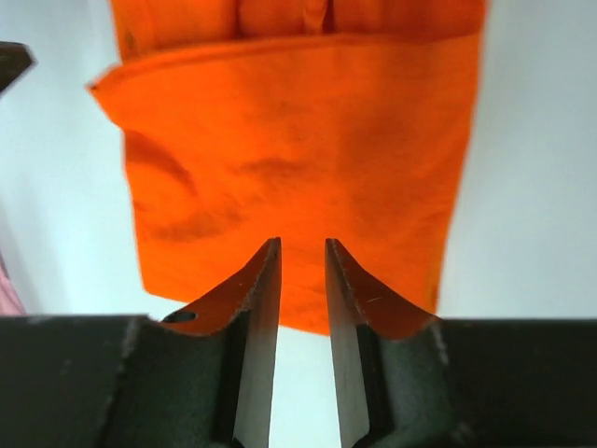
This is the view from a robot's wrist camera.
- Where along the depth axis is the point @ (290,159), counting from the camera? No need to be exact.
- 22 centimeters.
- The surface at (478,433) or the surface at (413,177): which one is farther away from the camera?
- The surface at (413,177).
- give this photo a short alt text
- a dark gripper over a piece of bright orange fabric on a pale surface.
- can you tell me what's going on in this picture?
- a bright orange piece of fabric is lying on a pale, whitish surface, with its top part folded or bunched. a dark two-fingered gripper reaches in from the bottom of the view. there's also a bit of something dark at the upper left and a sliver of pink at the left edge.
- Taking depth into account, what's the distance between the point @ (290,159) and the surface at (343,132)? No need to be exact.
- 4 centimeters.
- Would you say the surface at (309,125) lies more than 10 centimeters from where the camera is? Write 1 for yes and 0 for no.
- 1
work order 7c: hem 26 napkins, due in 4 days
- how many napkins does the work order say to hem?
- 26 napkins
